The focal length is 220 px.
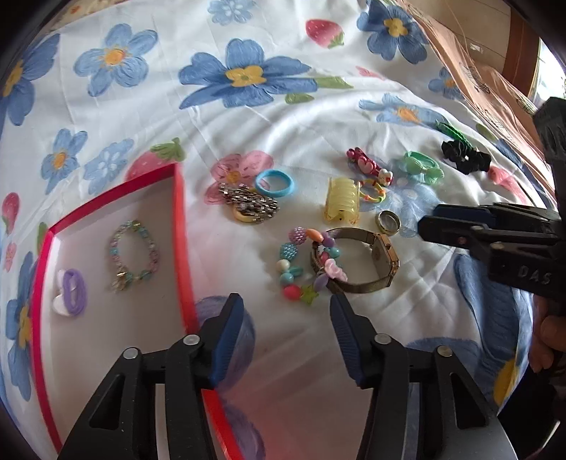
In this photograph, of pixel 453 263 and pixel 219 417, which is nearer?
pixel 219 417

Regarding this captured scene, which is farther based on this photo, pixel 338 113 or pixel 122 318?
pixel 338 113

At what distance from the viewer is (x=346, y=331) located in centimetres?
8.9

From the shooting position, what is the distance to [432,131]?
0.242 meters

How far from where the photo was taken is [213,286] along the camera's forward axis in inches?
5.82

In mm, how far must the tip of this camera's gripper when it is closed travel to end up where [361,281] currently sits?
56

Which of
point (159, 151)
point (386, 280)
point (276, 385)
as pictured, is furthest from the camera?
point (159, 151)

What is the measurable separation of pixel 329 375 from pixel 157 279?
140mm

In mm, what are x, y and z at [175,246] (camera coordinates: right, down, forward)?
(-74, 3, 132)

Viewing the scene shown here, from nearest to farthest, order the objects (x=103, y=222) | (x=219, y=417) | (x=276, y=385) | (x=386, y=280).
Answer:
1. (x=219, y=417)
2. (x=276, y=385)
3. (x=386, y=280)
4. (x=103, y=222)

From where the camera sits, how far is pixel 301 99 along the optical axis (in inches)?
11.78

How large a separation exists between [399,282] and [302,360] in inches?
3.42

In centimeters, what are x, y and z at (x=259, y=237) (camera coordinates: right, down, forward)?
(-2.2, -0.4, 17.7)

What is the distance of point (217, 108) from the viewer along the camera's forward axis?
29.4cm

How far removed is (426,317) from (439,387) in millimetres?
87

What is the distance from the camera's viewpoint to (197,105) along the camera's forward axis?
0.994 ft

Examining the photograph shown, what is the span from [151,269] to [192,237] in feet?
0.152

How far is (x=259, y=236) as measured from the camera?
17.7 centimetres

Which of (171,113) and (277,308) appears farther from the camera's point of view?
(171,113)

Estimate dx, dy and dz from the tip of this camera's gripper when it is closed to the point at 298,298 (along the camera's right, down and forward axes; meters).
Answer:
(0.008, 0.002, 0.011)

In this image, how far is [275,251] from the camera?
0.167 m

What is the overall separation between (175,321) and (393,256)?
0.156m

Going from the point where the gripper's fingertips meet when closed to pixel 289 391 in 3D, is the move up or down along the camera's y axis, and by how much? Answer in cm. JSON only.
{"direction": "down", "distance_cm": 5.5}

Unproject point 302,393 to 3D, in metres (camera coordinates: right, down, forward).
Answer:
(0.010, 0.090, 0.108)

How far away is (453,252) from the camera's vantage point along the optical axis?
149mm

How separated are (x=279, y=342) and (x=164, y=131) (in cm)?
33.8

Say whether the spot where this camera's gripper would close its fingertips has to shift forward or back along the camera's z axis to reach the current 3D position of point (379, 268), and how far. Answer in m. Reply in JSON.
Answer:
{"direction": "forward", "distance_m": 0.019}
